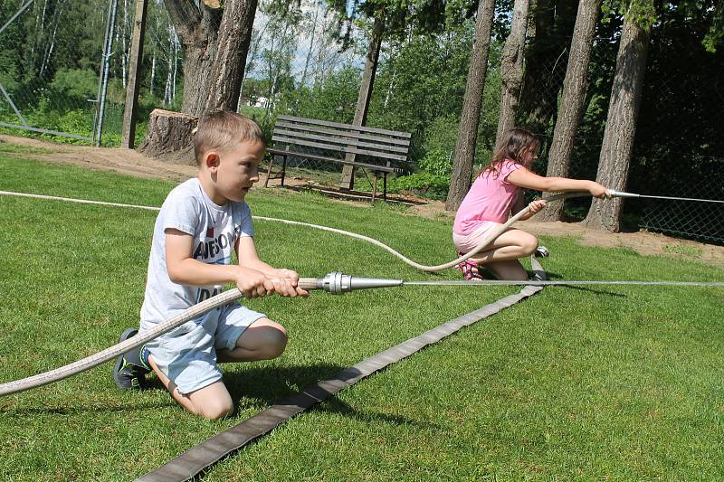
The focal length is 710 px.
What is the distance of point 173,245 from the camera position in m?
2.80

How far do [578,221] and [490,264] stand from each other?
5.82 meters

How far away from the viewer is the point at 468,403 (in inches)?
127

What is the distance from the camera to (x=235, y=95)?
463 inches

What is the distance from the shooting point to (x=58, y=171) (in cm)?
901

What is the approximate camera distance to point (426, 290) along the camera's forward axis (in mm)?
5461

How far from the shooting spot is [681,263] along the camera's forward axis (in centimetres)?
862

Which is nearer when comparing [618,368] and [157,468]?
[157,468]

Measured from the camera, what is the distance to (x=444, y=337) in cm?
421

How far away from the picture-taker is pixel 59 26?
1570 centimetres

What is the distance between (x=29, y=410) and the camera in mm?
2721

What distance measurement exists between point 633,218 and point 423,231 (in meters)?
5.94

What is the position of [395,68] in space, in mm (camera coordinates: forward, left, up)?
(27062, -1293, 6584)

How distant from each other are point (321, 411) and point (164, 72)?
31.6 meters

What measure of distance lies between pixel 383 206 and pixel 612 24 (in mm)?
5536

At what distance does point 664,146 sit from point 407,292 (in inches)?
339

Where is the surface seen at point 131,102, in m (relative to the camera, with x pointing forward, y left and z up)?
(12.96, 4.20, 2.53)

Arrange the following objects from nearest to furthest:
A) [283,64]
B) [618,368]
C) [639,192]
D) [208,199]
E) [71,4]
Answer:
1. [208,199]
2. [618,368]
3. [639,192]
4. [71,4]
5. [283,64]

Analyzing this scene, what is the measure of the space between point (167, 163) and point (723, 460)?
1010cm

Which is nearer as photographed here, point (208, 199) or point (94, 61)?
point (208, 199)

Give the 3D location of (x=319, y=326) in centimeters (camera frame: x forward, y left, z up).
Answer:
(415, 25, -50)

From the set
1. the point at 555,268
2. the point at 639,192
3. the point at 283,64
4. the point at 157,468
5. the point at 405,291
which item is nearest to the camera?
the point at 157,468

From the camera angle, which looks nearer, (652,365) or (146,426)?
(146,426)
